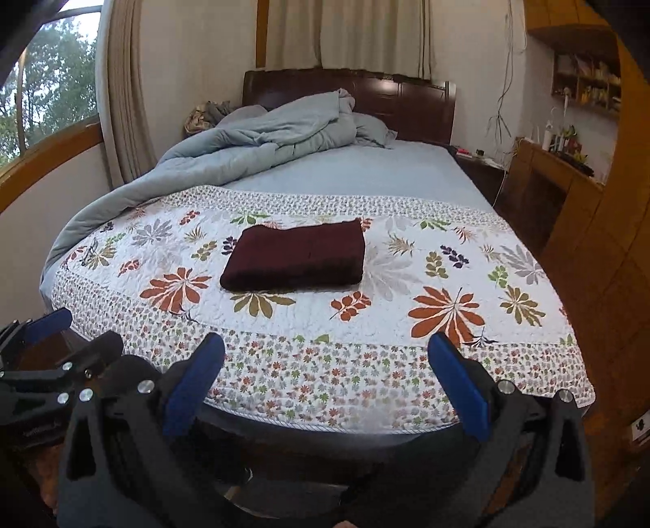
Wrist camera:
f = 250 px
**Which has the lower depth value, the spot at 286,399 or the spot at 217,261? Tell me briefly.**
Pretty sure it's the spot at 286,399.

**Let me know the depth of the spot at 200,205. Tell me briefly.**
It's roughly 85.0 cm from the lens.

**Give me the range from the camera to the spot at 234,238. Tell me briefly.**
Somewhere near 68.6 cm.

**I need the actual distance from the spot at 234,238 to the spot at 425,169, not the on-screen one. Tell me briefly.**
Estimated: 104.0 cm.

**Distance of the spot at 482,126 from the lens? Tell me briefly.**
161.8 cm.

